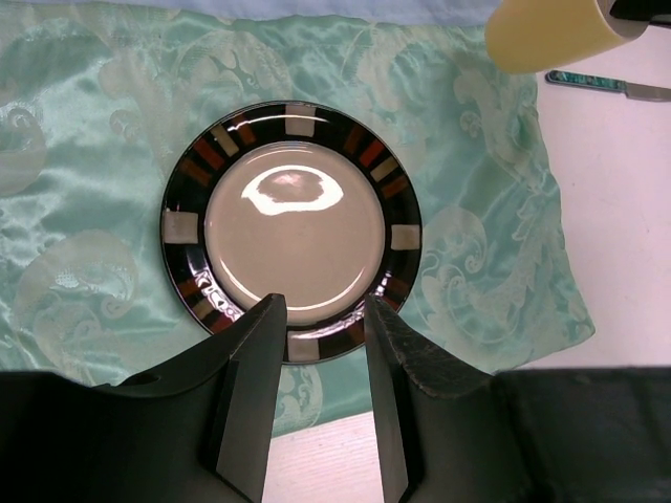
### Work out how far left or right the plate at 289,201 is from the claw. Roughly is fine.
Left: 36mm

### How much further along its pointing direction must the tool tip go to reach the level of the plate at 289,201? Roughly is fine.
184mm

### What about the cloth at 110,88, within 100mm of the jaw tips?
Nope

